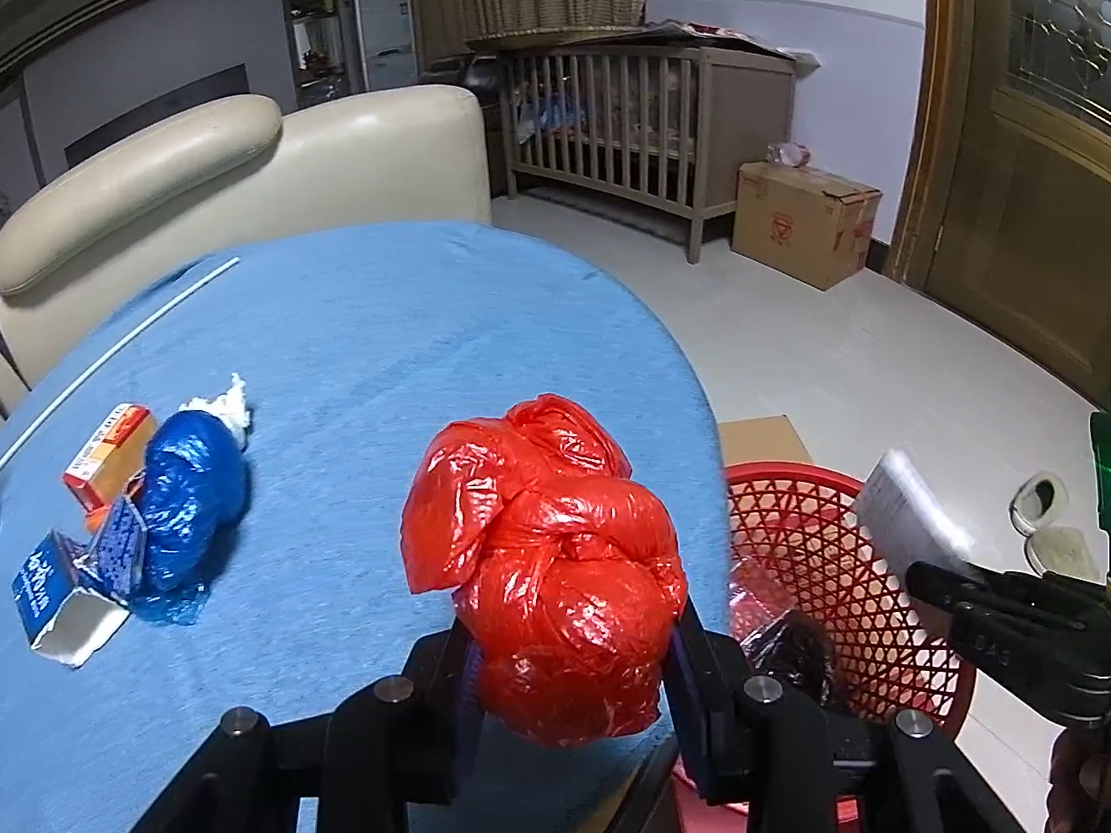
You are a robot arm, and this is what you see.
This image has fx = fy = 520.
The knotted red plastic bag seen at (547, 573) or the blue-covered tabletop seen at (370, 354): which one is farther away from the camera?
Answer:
The blue-covered tabletop, it's more distant.
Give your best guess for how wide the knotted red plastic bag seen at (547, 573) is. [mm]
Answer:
49 mm or so.
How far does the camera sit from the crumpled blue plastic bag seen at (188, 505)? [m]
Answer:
Somewhere near 0.219 m.
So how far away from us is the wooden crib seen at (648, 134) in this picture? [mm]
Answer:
I'd say 1734 mm.
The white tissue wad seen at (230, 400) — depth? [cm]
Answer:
I'd say 31.0 cm.
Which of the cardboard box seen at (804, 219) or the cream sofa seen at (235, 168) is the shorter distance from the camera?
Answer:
The cream sofa is in front.
